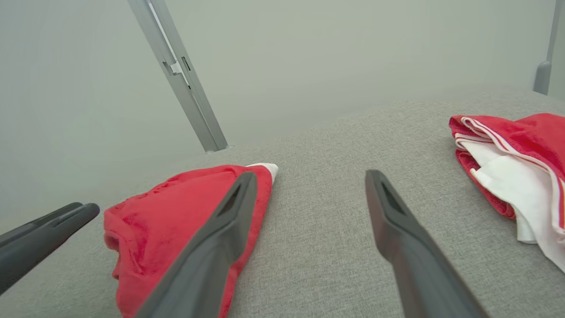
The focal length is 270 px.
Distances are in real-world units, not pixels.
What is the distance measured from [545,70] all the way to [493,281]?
2.902 ft

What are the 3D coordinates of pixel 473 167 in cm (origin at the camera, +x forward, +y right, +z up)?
(25.6, 18.8, -0.9)

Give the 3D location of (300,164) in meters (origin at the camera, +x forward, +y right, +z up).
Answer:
(0.358, 0.024, -0.008)

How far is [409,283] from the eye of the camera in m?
0.07

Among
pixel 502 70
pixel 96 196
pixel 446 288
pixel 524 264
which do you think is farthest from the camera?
pixel 502 70

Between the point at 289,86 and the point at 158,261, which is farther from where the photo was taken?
the point at 289,86

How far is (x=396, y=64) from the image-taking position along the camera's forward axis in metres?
0.71

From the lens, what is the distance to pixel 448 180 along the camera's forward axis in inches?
10.24

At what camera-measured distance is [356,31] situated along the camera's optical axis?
66.8cm

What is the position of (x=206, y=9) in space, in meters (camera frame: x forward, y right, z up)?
(0.642, -0.177, 0.349)

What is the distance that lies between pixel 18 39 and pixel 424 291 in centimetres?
96.0

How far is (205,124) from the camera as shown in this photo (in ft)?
2.60

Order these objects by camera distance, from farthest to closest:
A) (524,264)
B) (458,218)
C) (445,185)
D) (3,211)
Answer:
(3,211) → (445,185) → (458,218) → (524,264)

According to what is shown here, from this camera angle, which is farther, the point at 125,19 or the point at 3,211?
the point at 3,211

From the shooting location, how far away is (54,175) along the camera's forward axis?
2.823 feet

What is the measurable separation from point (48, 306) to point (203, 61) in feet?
1.91

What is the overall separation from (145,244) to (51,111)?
0.78m

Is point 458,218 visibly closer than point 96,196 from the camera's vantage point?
Yes

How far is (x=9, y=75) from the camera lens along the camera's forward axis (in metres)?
0.71

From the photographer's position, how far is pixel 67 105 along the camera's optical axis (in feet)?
2.47

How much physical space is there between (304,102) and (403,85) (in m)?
0.28

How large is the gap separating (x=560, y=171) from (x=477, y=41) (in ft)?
2.12

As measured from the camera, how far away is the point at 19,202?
906mm
